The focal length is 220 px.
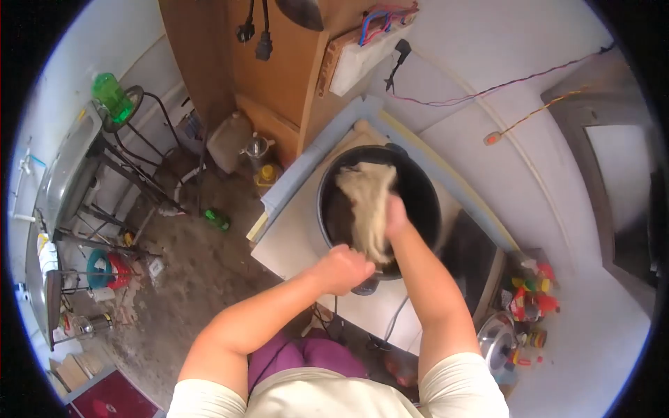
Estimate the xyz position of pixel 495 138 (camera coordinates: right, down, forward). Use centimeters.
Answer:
(42.5, -22.1, 43.0)

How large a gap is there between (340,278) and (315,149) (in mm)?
359

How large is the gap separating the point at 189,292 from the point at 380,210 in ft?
3.86

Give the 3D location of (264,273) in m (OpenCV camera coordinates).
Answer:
(-0.408, 0.293, 1.123)

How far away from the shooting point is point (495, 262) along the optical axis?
0.73 metres

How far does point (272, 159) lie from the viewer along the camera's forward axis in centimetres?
94.6

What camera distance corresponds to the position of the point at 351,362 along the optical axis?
0.52 meters

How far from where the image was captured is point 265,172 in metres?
0.86

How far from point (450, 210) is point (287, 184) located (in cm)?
53.7

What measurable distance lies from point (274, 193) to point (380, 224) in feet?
0.90

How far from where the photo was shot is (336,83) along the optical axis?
0.28 metres

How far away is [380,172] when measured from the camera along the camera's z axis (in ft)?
1.30

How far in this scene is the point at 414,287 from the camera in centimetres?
34.4

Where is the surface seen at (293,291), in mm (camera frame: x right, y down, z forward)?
(-72, 116, 335)

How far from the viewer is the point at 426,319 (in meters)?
0.30

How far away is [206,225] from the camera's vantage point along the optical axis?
3.546ft

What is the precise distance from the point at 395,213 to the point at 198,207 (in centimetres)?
111.2
